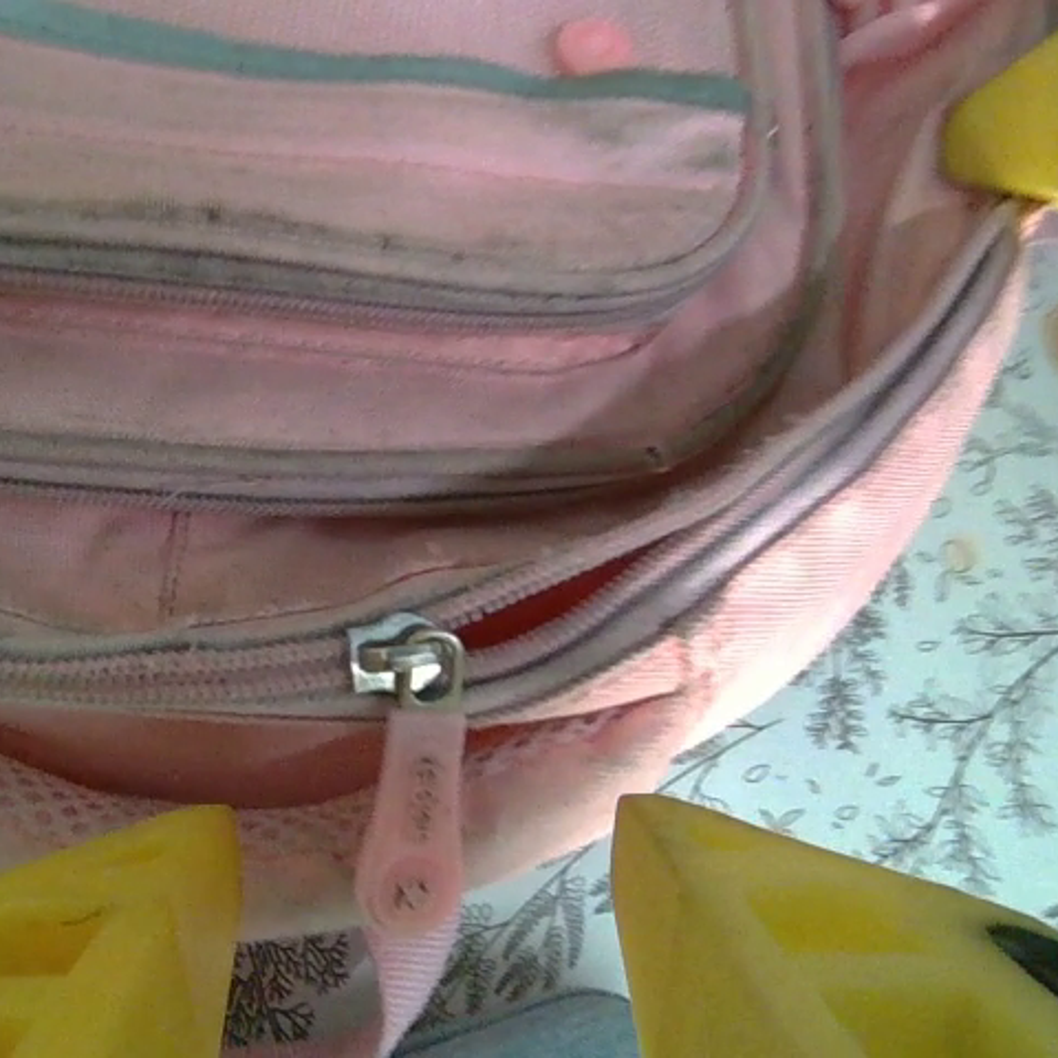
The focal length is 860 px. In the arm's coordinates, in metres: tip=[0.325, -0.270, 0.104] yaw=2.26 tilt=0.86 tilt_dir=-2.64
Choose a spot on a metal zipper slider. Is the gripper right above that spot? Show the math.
Metal zipper slider: pixel (406, 660)
Going straight down, the gripper lands at: (400, 848)
Error right in the image ≈ 0.001 m
Error up in the image ≈ 0.024 m
Image right, in the arm's axes = (cos(yaw), sin(yaw)) = (cos(2.26), sin(2.26)) = (-0.636, 0.772)
Image up, in the arm's axes = (-sin(yaw), cos(yaw)) = (-0.772, -0.636)
Move = error right · image right + error up · image up = 0.001 · (-0.636, 0.772) + 0.024 · (-0.772, -0.636) = (-0.019, -0.014) m
Goal = tip + move = (0.325, -0.270) + (-0.019, -0.014) = (0.306, -0.284) m
Distance to move = √((-0.019)² + (-0.014)²) = 0.024 m
Lined up (within 0.02 m)? 0.024 ≥ 0.02, so no
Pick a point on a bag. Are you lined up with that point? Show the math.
Bag: pixel (483, 292)
Going straight down, the gripper lands at: (400, 848)
Error right in the image ≈ 0.017 m
Error up in the image ≈ 0.091 m
Image right, in the arm's axes = (cos(yaw), sin(yaw)) = (cos(2.26), sin(2.26)) = (-0.636, 0.772)
Image up, in the arm's axes = (-sin(yaw), cos(yaw)) = (-0.772, -0.636)
Move = error right · image right + error up · image up = 0.017 · (-0.636, 0.772) + 0.091 · (-0.772, -0.636) = (-0.081, -0.045) m
Goal = tip + move = (0.325, -0.270) + (-0.081, -0.045) = (0.244, -0.315) m
Distance to move = √((-0.081)² + (-0.045)²) = 0.093 m
Lined up (within 0.02 m)? 0.093 ≥ 0.02, so no
